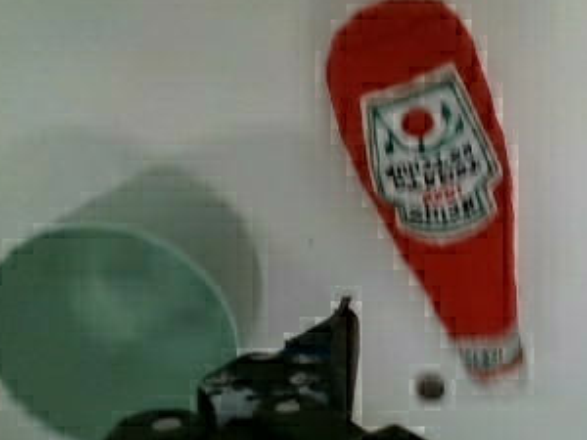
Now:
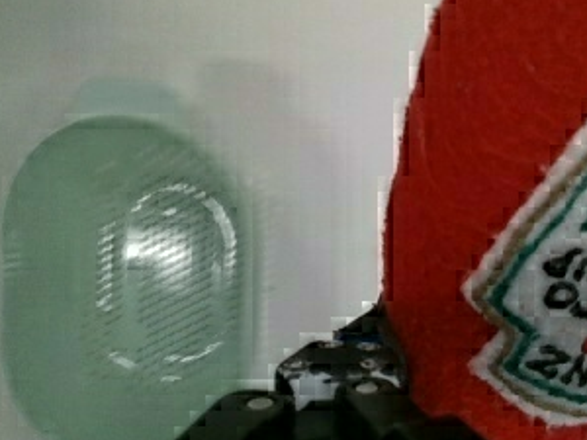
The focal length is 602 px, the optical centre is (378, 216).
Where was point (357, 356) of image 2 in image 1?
on the gripper
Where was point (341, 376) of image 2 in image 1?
on the gripper
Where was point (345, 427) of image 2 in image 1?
on the gripper
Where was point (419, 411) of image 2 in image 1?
on the gripper
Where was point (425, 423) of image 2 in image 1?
on the gripper
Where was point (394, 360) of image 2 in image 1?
on the gripper
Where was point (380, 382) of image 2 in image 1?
on the gripper
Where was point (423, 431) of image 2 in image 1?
on the gripper
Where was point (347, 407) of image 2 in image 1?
on the gripper
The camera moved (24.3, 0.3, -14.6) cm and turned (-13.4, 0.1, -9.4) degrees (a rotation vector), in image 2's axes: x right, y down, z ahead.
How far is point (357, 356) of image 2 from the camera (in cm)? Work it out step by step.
Match in image 1: it moves with the camera, so can't triangulate
Estimated depth ≈ 12.6 cm
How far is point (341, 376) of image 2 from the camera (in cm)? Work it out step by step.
Match in image 1: it moves with the camera, so can't triangulate
Estimated depth ≈ 11.6 cm
